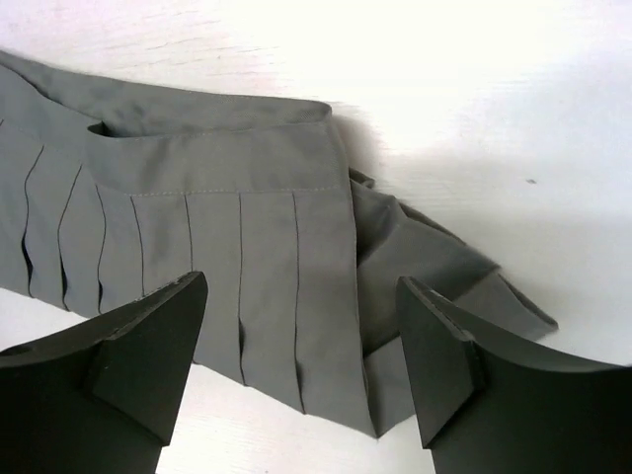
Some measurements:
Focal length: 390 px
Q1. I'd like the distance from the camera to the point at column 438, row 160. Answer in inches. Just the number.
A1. 9.3

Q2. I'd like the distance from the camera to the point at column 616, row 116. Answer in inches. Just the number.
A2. 8.0

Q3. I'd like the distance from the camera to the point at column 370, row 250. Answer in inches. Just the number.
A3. 9.8

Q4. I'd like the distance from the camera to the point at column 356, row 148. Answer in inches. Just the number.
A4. 9.8

